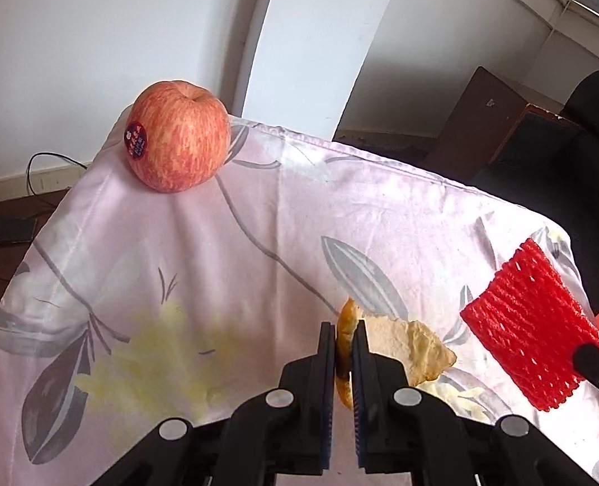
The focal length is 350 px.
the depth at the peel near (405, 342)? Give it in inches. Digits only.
6.0
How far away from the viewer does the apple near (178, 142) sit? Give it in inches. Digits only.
8.3
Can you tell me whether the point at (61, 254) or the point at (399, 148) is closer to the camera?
point at (61, 254)
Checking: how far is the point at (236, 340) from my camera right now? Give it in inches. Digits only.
7.5
